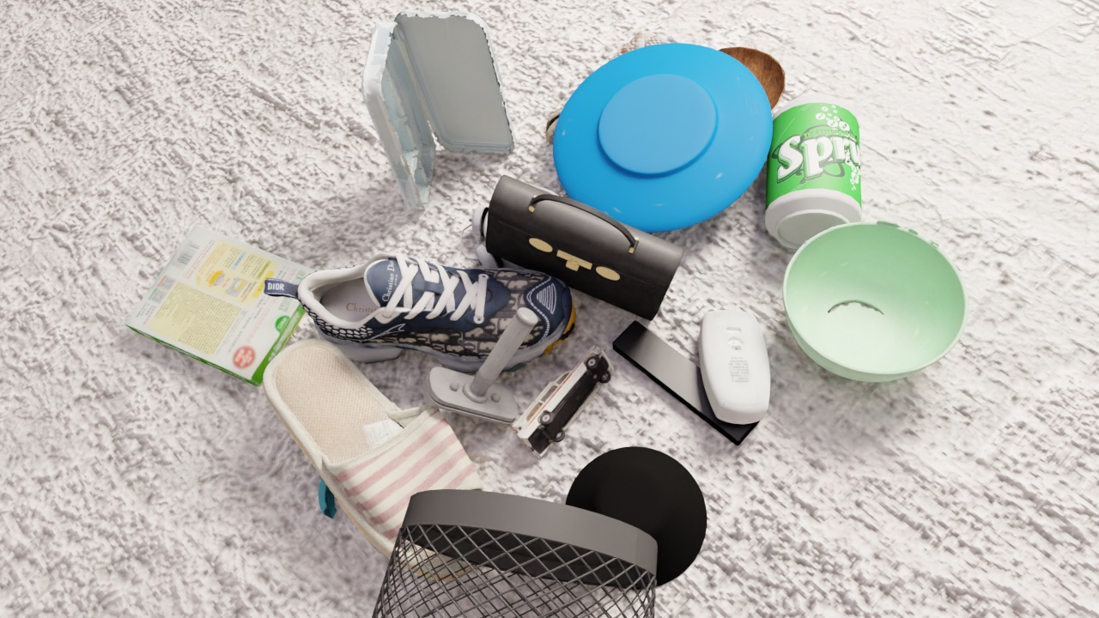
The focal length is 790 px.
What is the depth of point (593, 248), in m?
0.646
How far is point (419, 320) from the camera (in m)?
0.669
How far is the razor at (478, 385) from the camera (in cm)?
69.6
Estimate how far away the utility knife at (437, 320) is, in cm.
79.8
